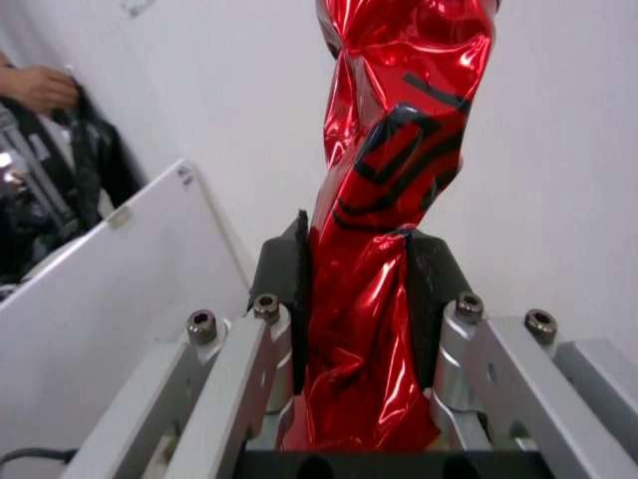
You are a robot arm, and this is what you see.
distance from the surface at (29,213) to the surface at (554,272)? Around 246.1cm.
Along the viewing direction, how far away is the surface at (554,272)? Around 34.0cm.
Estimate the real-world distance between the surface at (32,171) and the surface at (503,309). Around 241.8cm.
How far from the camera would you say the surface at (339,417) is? Around 11.3cm.
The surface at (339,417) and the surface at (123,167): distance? Around 115.4cm.
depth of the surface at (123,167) Around 104.8cm.
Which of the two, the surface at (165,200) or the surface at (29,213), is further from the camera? The surface at (29,213).
